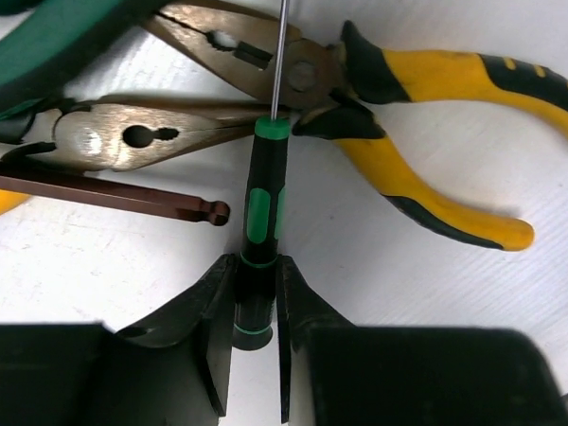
| sensor-to-pixel (222, 221) distance (centimetres) | 11.7 |
| sensor-to-pixel (71, 73) distance (centimetres) | 8.9 |
| sensor-to-pixel (498, 129) distance (centimetres) | 13.0 |
| sensor-to-pixel (200, 207) distance (centimetres) | 11.3 |
| sensor-to-pixel (150, 268) distance (centimetres) | 14.9 |
